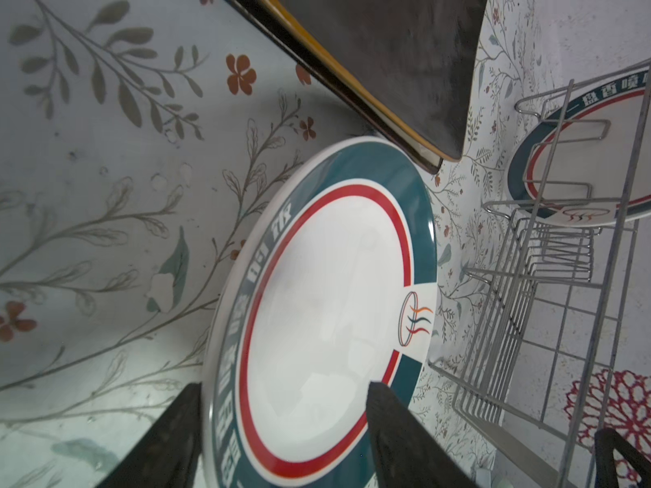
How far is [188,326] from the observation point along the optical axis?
11.8cm

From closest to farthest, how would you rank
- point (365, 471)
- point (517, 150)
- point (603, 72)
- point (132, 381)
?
point (132, 381), point (365, 471), point (517, 150), point (603, 72)

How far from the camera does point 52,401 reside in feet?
0.28

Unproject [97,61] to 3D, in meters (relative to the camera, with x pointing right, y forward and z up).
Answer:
(-0.079, 0.083, 0.059)

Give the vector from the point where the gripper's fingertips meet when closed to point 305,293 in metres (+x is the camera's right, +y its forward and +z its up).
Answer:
(0.002, 0.061, 0.024)

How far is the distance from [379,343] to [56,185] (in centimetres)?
20.6

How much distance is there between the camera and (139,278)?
101mm

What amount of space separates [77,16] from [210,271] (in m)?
0.10

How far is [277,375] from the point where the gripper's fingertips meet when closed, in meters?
0.06

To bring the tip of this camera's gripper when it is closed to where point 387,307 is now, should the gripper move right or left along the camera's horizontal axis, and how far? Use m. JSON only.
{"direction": "right", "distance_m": 0.059}

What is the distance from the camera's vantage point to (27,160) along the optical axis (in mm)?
73

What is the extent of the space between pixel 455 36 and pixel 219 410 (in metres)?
0.25

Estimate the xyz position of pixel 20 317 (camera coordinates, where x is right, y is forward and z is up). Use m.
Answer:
(-0.101, 0.077, -0.023)

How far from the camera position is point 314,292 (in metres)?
0.16

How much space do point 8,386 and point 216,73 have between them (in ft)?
0.44

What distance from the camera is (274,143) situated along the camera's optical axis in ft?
0.46

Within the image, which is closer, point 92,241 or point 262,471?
point 92,241

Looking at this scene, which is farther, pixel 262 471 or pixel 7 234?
pixel 262 471

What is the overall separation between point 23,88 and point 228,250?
0.09 meters

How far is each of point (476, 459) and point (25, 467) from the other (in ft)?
2.04

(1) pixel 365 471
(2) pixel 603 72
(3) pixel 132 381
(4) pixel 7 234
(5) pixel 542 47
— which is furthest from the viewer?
(2) pixel 603 72

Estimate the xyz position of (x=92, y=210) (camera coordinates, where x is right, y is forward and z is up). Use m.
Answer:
(-0.084, 0.087, 0.012)

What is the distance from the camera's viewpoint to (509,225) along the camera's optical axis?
422mm

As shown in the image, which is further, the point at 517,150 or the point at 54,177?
the point at 517,150

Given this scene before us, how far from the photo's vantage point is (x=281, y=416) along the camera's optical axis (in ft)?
0.49

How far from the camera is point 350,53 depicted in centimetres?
12.9

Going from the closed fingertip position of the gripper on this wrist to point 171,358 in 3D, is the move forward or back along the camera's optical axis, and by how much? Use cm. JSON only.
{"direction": "forward", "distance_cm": 2.1}
